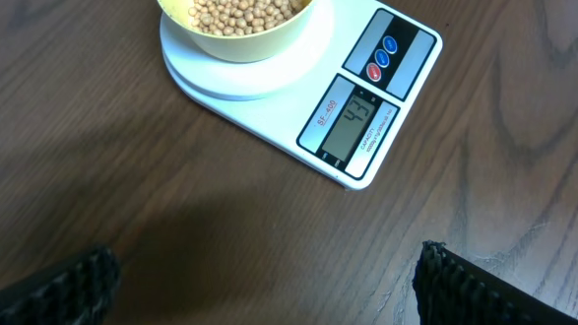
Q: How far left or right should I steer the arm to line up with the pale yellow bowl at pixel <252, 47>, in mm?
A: 10 mm left
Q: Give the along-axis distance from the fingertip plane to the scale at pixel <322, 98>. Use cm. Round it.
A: 17 cm
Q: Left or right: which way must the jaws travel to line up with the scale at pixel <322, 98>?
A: Right
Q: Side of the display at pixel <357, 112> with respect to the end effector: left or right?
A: Right
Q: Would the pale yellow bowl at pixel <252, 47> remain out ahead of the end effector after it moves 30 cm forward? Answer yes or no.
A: No
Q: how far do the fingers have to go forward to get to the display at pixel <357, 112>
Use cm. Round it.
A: 16 cm
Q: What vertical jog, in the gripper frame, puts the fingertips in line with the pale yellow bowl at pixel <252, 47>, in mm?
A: 41 mm up
